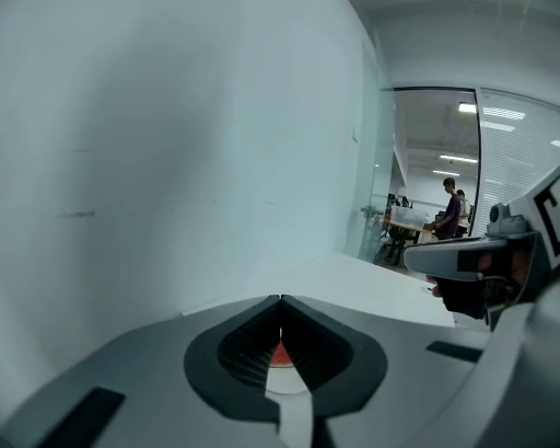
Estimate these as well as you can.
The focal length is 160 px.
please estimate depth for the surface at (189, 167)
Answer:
Approx. 27.7 centimeters
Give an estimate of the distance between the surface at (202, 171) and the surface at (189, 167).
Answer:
Approx. 2.8 centimeters
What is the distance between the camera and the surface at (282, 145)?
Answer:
Approx. 42.9 centimeters
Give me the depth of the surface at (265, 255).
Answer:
Approx. 48.4 centimeters
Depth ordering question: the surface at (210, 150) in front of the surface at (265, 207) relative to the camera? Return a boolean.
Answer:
True
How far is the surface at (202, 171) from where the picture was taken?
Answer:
Approx. 29.8 centimeters
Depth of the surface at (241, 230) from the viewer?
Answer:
Approx. 40.1 centimeters
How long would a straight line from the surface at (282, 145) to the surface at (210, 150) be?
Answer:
Approx. 21.2 centimeters
